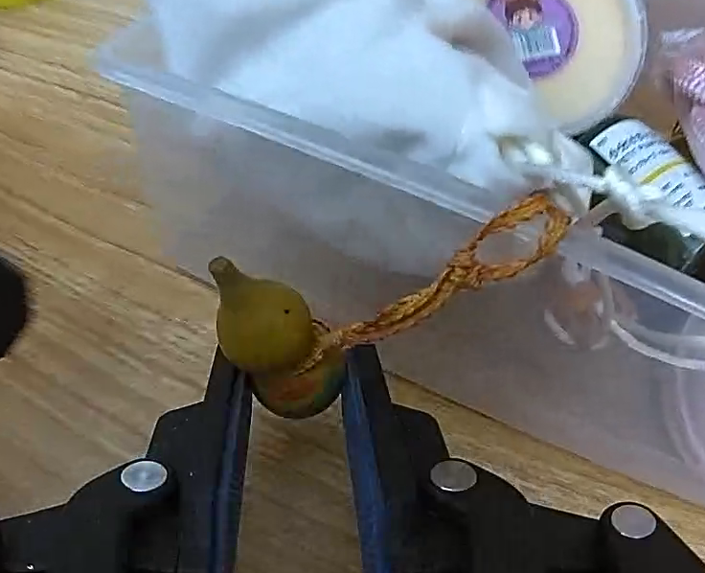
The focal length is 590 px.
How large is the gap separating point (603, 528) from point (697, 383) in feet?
0.141

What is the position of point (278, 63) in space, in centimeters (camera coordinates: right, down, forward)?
(-1.4, -4.2, 10.7)

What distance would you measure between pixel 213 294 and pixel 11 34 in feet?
0.608

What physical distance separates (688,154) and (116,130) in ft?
0.632

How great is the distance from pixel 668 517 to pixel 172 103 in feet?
0.530

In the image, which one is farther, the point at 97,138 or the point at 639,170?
the point at 97,138

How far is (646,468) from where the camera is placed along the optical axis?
5.39 inches

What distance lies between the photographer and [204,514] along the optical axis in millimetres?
76

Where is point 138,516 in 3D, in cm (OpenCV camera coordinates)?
(-2.8, 3.2, 7.2)

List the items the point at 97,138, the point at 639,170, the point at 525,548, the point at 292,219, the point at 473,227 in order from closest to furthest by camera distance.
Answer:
the point at 525,548 → the point at 473,227 → the point at 292,219 → the point at 639,170 → the point at 97,138

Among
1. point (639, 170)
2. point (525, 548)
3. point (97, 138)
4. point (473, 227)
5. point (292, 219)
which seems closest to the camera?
point (525, 548)

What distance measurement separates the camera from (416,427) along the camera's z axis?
0.097 m

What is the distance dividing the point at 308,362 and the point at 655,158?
110 mm

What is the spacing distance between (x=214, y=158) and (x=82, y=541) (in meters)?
0.078

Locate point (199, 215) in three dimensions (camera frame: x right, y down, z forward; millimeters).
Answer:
(-37, -17, 138)

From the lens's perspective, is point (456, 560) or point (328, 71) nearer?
point (456, 560)

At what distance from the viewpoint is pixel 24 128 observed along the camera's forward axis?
0.195 m

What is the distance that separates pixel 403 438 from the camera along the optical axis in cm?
9.4

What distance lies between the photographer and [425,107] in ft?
0.302

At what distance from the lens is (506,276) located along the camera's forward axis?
9.5cm

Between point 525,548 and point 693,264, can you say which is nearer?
point 525,548

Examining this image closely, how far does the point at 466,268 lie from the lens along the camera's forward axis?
9.8 cm

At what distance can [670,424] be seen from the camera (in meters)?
0.115
